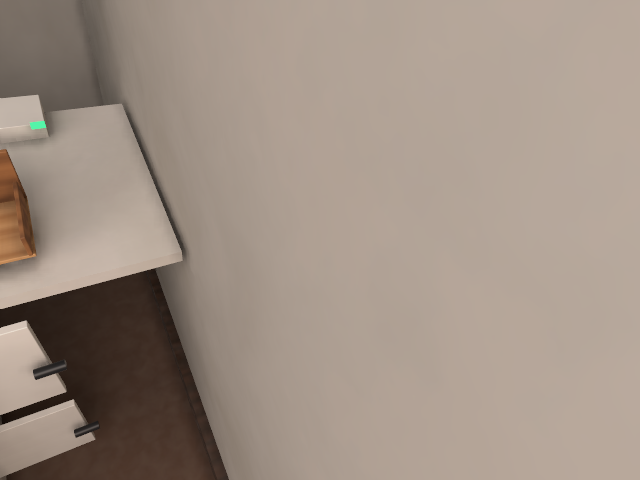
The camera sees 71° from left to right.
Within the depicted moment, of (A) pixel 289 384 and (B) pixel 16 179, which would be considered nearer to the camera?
(A) pixel 289 384

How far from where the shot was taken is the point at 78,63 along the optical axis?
183.9cm

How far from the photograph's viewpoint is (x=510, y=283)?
185mm

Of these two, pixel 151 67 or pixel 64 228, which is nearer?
pixel 151 67

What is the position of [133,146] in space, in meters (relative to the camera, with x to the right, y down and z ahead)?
(-0.470, -0.235, 1.125)

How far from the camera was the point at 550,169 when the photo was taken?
0.156m

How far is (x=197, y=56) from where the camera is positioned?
505 millimetres

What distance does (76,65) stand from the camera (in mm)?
1841

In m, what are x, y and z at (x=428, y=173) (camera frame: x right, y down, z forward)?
(0.052, -0.032, 0.212)

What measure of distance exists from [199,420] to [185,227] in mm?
811

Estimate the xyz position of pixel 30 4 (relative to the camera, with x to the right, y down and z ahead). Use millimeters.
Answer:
(-1051, -855, 1622)

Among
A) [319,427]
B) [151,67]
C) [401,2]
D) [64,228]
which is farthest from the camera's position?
[64,228]

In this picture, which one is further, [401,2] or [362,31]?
[362,31]

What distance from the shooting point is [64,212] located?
0.948 m

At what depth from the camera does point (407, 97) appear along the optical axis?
0.212 m

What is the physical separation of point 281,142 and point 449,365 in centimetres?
21.3

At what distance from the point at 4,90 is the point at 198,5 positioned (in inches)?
70.17

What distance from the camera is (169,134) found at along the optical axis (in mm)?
776

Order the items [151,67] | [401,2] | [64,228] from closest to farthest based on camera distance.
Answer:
[401,2] < [151,67] < [64,228]

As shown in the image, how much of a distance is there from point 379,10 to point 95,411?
162.3cm

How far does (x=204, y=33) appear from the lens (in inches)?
18.17

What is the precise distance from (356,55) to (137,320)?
1.693m

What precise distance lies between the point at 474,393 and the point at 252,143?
292 mm
